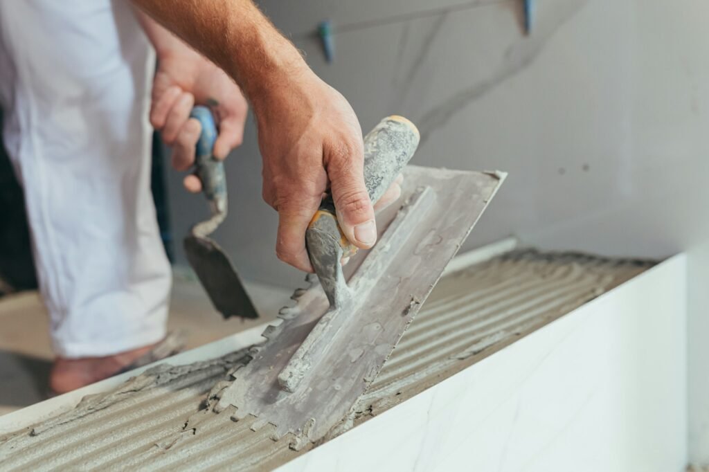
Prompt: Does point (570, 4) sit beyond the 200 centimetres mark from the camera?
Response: no

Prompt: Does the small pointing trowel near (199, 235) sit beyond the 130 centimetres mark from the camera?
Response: no

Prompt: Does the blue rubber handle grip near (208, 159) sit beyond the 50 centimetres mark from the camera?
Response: yes

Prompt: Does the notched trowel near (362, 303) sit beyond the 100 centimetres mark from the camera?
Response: no

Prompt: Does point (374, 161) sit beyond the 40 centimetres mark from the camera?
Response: yes

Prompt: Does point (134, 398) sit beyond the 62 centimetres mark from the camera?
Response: yes

